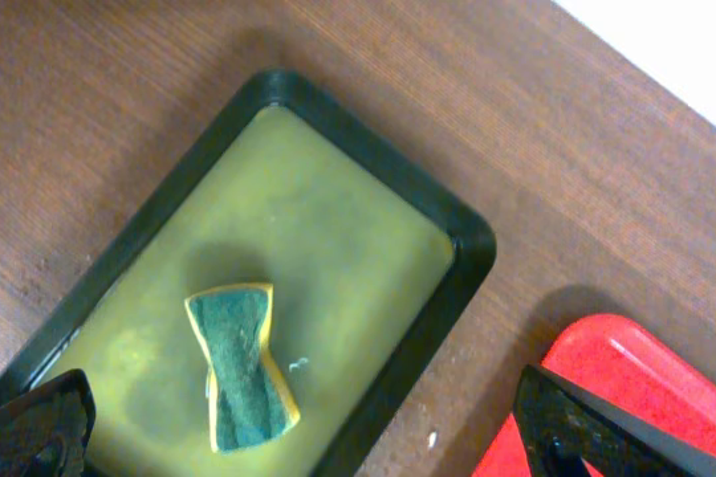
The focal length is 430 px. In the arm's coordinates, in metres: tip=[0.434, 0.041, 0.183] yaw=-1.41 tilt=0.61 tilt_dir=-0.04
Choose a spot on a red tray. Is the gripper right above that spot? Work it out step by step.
Red tray: pixel (607, 357)
Where the gripper would land: (267, 332)
Gap right in the picture ≈ 0.253 m
Gap up in the picture ≈ -0.021 m
Picture right, in the arm's axes = (cos(yaw), sin(yaw)) = (cos(-1.41), sin(-1.41)) = (0.160, -0.987)
Picture up, in the arm's axes = (-sin(yaw), cos(yaw)) = (0.987, 0.160)
Move = gap right × picture right + gap up × picture up = 0.253 × (0.160, -0.987) + (-0.021) × (0.987, 0.160) = (0.020, -0.253) m
Target = tip + move = (0.434, 0.041) + (0.020, -0.253) = (0.454, -0.212) m
Distance to move = √(0.020² + (-0.253)²) = 0.254 m
Lined up (within 0.02 m)? 0.254 ≥ 0.02, so no
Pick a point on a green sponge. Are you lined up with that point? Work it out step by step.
Green sponge: pixel (255, 412)
Where the gripper would land: (267, 332)
Gap right in the picture ≈ -0.005 m
Gap up in the picture ≈ -0.046 m
Picture right, in the arm's axes = (cos(yaw), sin(yaw)) = (cos(-1.41), sin(-1.41)) = (0.160, -0.987)
Picture up, in the arm's axes = (-sin(yaw), cos(yaw)) = (0.987, 0.160)
Move = gap right × picture right + gap up × picture up = -0.005 × (0.160, -0.987) + (-0.046) × (0.987, 0.160) = (-0.046, -0.002) m
Target = tip + move = (0.434, 0.041) + (-0.046, -0.002) = (0.388, 0.039) m
Distance to move = √((-0.046)² + (-0.002)²) = 0.046 m
Lined up (within 0.02 m)? 0.046 ≥ 0.02, so no
